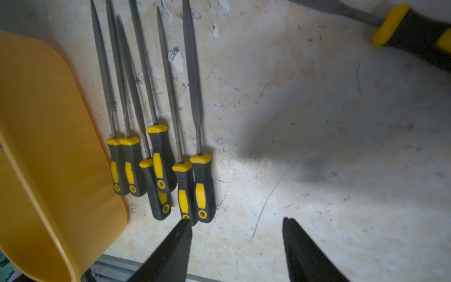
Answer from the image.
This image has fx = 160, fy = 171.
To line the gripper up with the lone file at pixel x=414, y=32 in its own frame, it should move 8 centimeters to the right and 10 centimeters up.
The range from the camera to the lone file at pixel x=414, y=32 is 7 centimeters.
